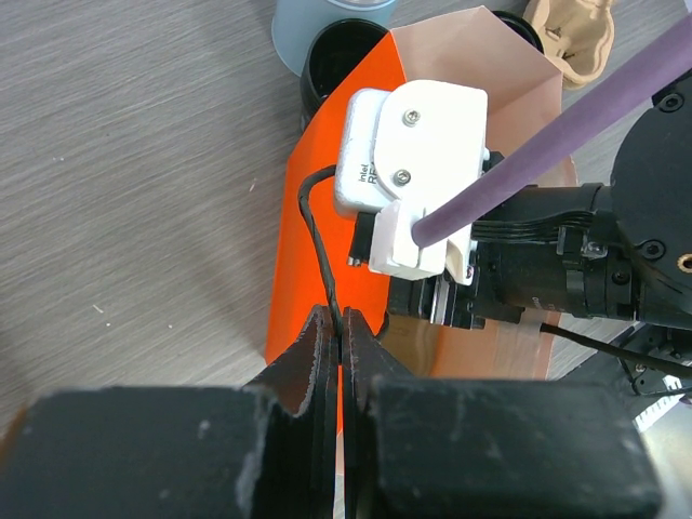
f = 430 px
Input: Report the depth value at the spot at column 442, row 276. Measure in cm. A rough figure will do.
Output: 18 cm
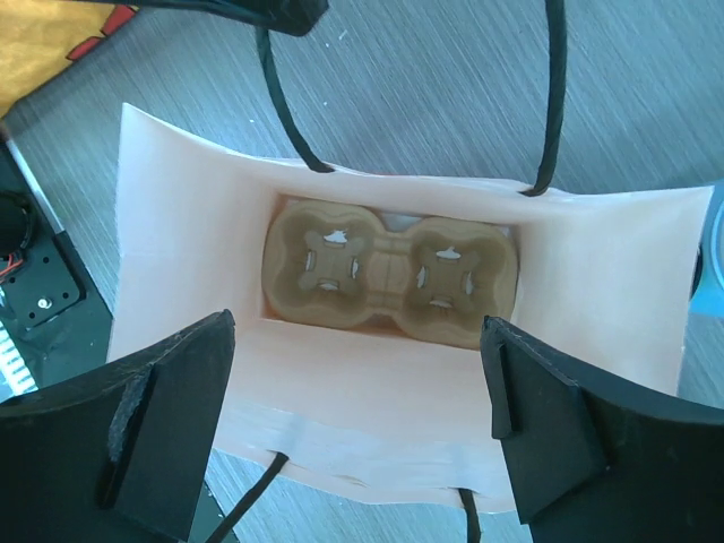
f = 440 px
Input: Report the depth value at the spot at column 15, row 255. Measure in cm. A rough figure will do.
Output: 42 cm
